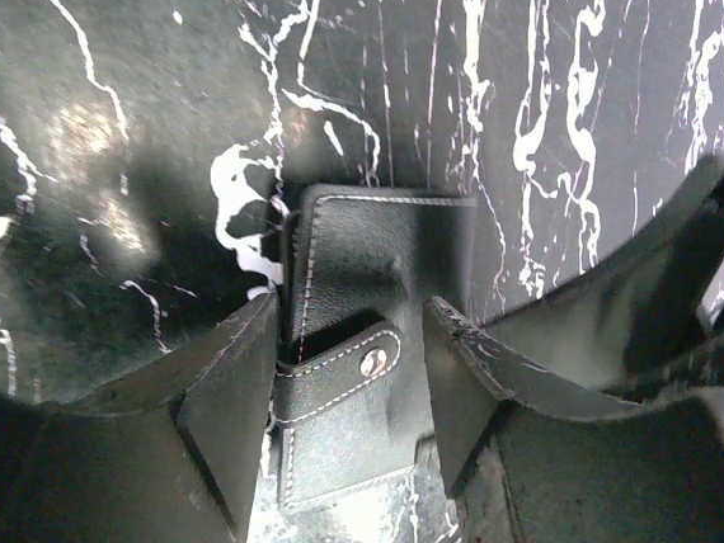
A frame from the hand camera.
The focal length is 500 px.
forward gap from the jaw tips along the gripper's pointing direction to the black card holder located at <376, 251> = 1.5cm
